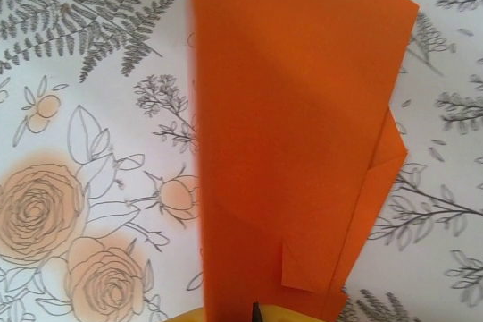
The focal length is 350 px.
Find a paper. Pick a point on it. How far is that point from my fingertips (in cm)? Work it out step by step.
Where the fingertips would meet: pixel (238, 321), depth ≈ 9.3 cm
Paper: pixel (303, 135), depth ≈ 11.5 cm
Ahead = object depth - fingertip depth = 11.5 - 9.3 = 2.2 cm
Right of the fingertips ≈ 2.2 cm
Down from the fingertips ≈ -5.3 cm
Straight-line distance = √(ahead² + right² + down²) = √(2.2² + 2.2² + (-5.3)²) = 6.1 cm
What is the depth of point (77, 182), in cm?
12.8
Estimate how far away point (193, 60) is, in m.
0.14
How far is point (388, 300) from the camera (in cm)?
10.0
